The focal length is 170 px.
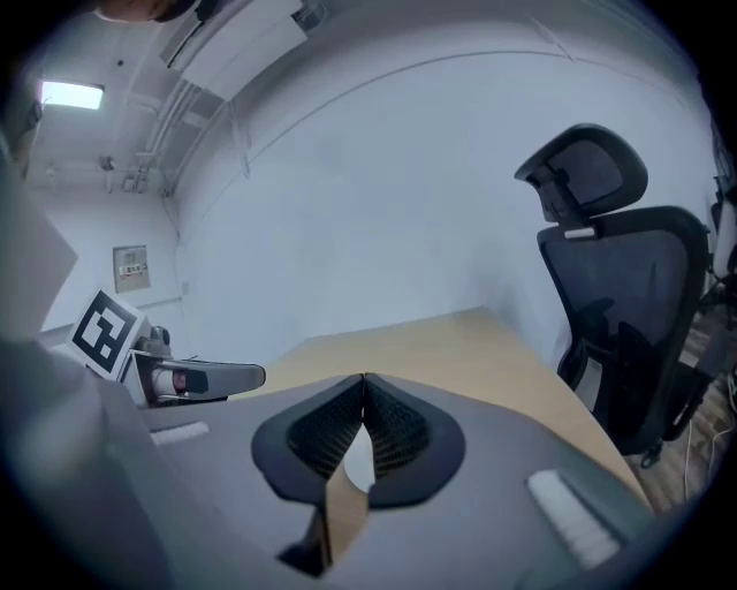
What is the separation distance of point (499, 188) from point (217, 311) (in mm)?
2173

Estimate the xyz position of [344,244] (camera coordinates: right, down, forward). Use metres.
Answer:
(-0.110, -0.224, 0.819)

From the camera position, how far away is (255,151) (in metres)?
1.014

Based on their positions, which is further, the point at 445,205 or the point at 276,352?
the point at 276,352

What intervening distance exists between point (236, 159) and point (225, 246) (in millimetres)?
792

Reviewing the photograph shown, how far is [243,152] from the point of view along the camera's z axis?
1.066 metres

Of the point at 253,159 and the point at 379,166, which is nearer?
the point at 379,166

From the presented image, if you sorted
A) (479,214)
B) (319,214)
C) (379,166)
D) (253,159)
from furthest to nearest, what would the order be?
(253,159) > (319,214) > (379,166) > (479,214)

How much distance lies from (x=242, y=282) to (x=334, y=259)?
0.826m

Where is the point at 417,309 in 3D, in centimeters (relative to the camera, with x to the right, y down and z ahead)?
(21.3, 7.7, 73.1)

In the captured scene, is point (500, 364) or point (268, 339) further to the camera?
point (268, 339)

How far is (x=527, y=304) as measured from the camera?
561mm

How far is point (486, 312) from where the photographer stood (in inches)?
22.58

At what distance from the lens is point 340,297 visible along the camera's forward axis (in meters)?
0.858

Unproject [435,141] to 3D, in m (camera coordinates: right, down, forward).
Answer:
(0.301, -0.665, 0.602)

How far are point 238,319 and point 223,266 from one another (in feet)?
1.541

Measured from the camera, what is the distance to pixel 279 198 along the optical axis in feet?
3.115

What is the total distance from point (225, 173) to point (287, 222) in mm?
1127

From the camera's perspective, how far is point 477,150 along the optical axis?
545mm

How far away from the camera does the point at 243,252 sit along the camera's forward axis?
1106mm

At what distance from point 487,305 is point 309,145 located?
127.3 centimetres

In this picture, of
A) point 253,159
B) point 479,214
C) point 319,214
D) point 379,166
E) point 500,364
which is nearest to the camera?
point 500,364

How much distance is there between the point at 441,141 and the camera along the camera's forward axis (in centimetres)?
59.3
